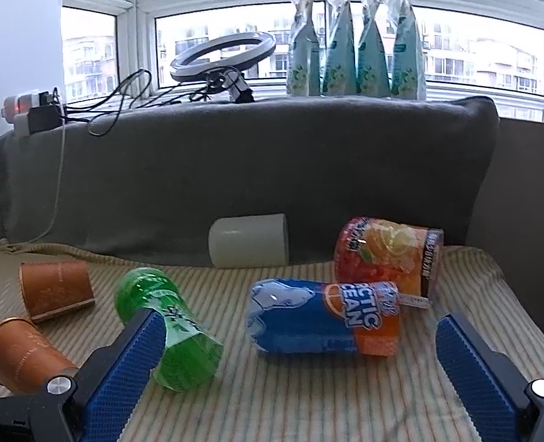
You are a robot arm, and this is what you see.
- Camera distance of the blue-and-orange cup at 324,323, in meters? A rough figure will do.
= 0.26
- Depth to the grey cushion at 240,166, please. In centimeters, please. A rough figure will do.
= 44
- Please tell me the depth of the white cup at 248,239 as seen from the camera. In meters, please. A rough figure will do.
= 0.43
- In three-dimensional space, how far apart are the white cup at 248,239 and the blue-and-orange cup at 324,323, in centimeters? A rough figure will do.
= 19
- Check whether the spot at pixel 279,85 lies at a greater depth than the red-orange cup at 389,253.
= Yep
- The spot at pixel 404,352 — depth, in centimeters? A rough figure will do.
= 27
